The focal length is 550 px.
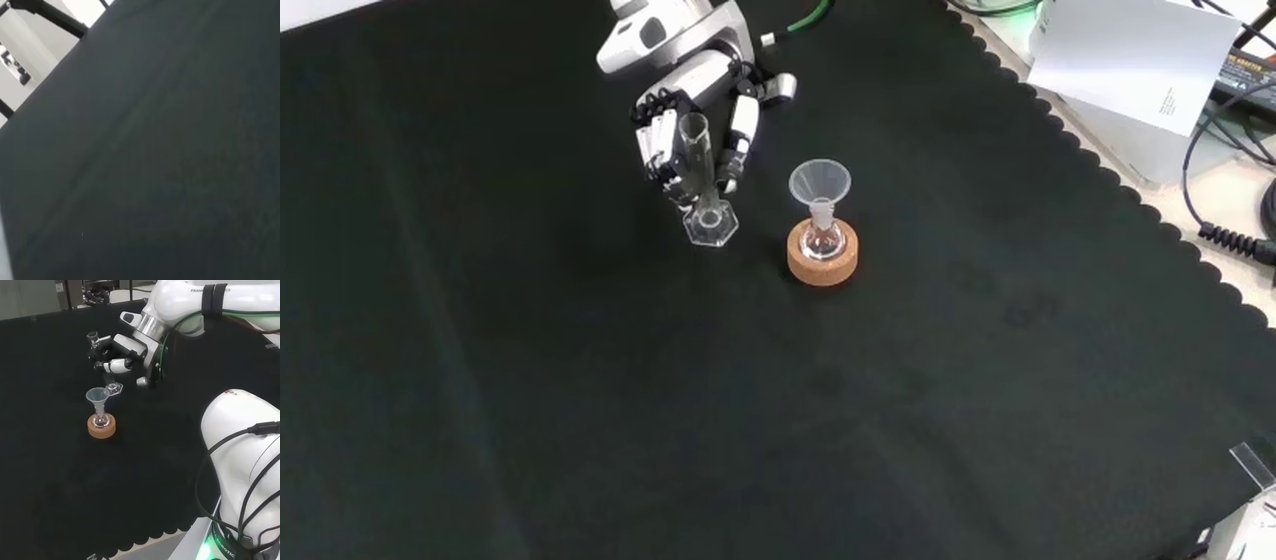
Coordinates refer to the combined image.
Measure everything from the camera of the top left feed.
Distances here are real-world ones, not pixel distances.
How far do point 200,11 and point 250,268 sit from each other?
31.1cm

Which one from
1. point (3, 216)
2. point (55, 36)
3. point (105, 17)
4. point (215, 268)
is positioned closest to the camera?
point (215, 268)

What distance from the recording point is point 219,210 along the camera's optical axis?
26.5 cm

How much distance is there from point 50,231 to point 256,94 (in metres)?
0.156

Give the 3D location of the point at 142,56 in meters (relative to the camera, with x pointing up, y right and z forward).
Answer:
(0.076, 0.002, 0.496)

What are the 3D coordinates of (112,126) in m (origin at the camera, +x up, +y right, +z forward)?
(0.010, -0.021, 0.418)

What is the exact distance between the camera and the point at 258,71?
343 millimetres

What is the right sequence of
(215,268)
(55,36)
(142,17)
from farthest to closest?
(55,36)
(142,17)
(215,268)

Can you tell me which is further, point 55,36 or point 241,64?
point 55,36

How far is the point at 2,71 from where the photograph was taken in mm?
3114

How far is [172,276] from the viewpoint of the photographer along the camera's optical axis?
0.821ft

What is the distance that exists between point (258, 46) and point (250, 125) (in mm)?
86

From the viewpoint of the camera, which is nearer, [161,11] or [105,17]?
[161,11]

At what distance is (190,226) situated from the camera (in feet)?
0.882

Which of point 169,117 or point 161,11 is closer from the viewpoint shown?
point 169,117

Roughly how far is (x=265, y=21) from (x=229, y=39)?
28 mm

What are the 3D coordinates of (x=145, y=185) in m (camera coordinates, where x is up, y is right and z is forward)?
(-0.027, 0.003, 0.324)

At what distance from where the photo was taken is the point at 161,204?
29.8 centimetres

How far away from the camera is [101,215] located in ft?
1.080

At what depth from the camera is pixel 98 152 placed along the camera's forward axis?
0.401 m

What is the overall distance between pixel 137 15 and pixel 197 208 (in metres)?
0.368

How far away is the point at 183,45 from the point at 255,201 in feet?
0.740

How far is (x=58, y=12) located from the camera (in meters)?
0.720
